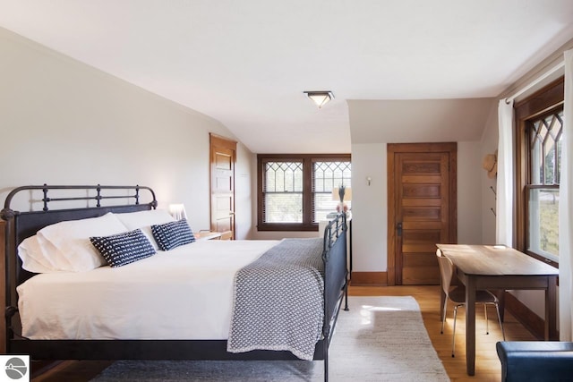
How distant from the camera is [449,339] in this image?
3.38 m

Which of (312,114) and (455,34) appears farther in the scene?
(312,114)

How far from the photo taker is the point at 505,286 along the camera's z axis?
273 cm

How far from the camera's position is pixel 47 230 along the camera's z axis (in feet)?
8.89

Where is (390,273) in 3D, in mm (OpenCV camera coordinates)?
(1414, 1117, 5301)

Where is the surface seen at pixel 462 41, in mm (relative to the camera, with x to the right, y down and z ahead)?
(1240, -1054, 2756)

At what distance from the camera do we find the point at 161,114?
4438mm

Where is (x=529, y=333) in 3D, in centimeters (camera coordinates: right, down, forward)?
(218, 128, 350)

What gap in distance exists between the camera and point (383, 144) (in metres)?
5.27

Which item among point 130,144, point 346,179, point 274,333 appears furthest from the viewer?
point 346,179

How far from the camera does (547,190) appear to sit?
137 inches

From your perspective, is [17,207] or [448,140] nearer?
[17,207]

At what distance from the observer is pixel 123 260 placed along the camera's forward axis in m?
2.79

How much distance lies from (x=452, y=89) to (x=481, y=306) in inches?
92.8

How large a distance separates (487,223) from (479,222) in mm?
223

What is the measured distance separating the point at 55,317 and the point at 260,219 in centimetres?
529

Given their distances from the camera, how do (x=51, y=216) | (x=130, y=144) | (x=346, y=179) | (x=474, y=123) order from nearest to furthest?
(x=51, y=216) → (x=130, y=144) → (x=474, y=123) → (x=346, y=179)

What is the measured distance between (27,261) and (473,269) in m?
3.12

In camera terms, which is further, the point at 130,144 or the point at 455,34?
the point at 130,144

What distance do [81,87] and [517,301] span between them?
451cm

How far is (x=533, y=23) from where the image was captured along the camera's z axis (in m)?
2.48

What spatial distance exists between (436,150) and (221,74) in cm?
315

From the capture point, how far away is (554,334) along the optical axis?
2762 millimetres
